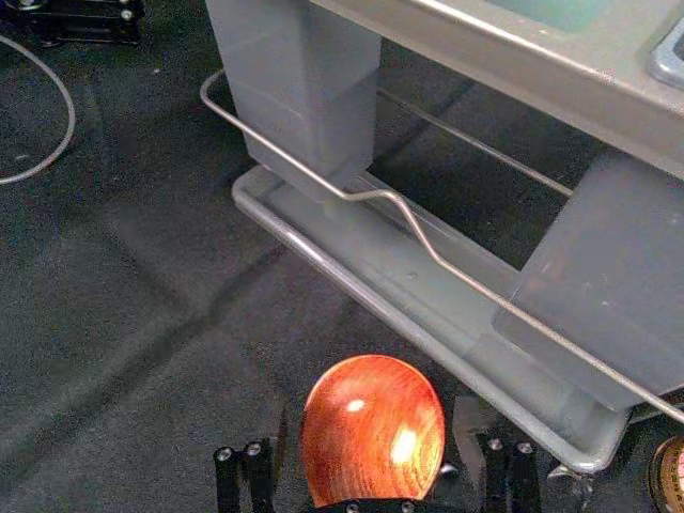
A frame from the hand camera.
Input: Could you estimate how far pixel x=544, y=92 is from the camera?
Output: 0.09 metres.
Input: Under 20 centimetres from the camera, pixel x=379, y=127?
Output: No.
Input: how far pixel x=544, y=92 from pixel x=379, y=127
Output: 0.23 metres.
